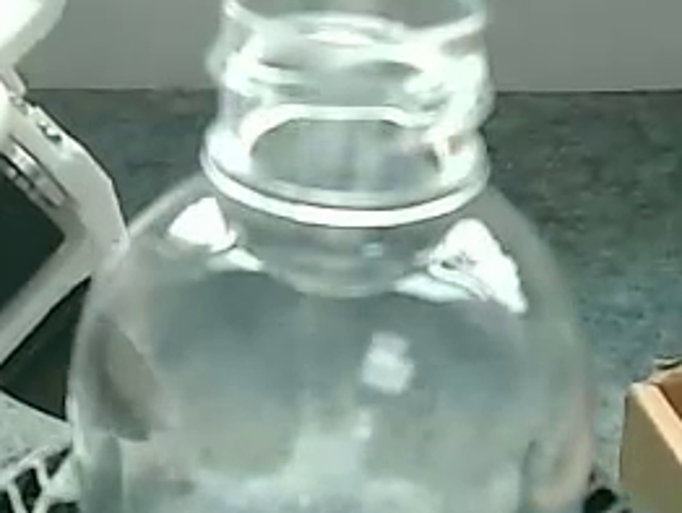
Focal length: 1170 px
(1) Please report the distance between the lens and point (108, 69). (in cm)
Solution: 45.3cm.
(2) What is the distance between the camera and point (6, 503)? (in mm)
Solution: 110mm.
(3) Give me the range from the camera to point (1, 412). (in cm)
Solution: 29.9cm.
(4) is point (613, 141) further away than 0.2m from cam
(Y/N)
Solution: Y.
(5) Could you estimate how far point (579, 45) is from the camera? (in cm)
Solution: 43.7cm.
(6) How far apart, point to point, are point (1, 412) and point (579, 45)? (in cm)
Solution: 25.2cm.
